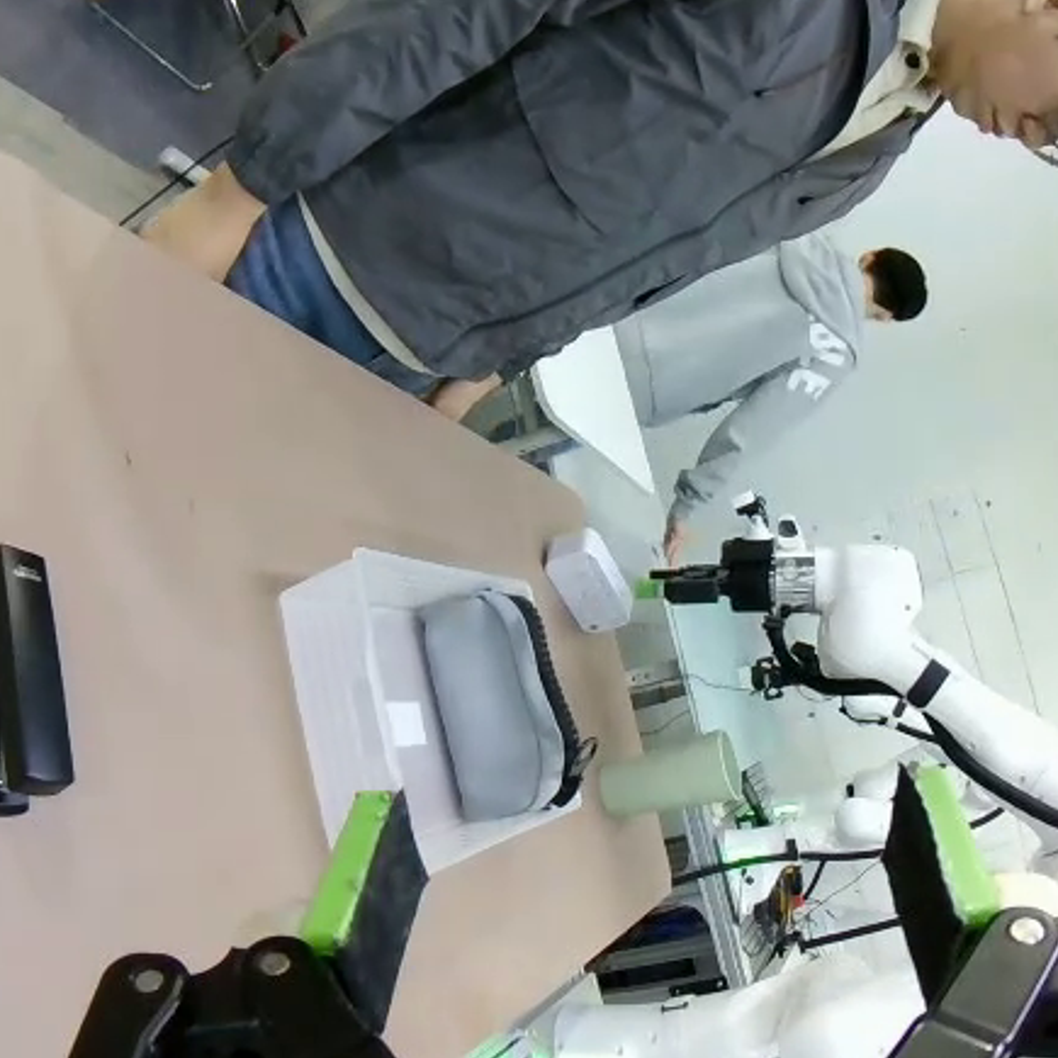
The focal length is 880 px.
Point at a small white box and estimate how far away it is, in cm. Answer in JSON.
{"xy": [582, 572], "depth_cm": 109.7}
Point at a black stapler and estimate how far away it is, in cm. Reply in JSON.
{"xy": [15, 743], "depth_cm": 30.4}
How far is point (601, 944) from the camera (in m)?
0.906
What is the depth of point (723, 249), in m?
0.812
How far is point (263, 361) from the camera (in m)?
0.648
